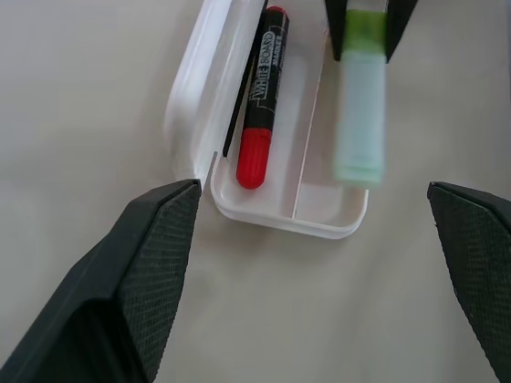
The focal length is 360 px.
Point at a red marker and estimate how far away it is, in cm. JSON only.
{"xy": [262, 98], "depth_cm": 21.4}
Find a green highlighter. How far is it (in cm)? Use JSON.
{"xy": [361, 63], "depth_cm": 20.9}
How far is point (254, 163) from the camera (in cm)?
20.6
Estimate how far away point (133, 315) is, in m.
0.061
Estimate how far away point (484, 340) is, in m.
0.074
